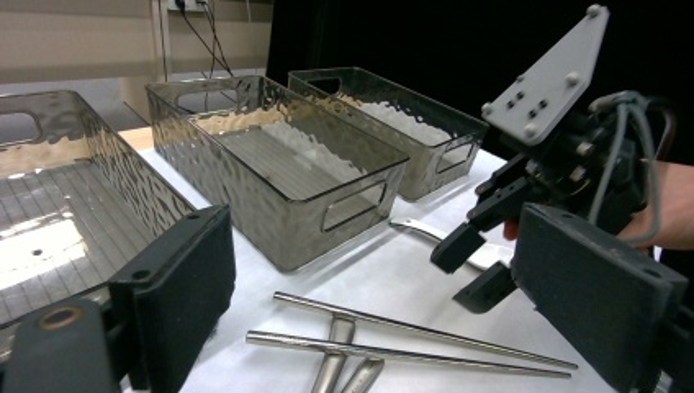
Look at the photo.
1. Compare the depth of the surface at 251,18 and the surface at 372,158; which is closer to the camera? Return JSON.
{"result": "surface at 372,158"}
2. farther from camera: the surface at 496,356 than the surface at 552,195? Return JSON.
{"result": true}
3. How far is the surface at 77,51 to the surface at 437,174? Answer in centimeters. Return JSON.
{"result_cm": 130.2}
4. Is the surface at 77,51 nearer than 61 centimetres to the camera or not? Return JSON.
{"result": false}
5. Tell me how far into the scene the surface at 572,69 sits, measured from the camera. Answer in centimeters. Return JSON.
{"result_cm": 19.1}
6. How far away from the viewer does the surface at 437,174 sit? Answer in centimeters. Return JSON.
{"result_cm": 43.4}
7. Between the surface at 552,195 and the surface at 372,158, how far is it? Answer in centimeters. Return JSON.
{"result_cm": 19.8}
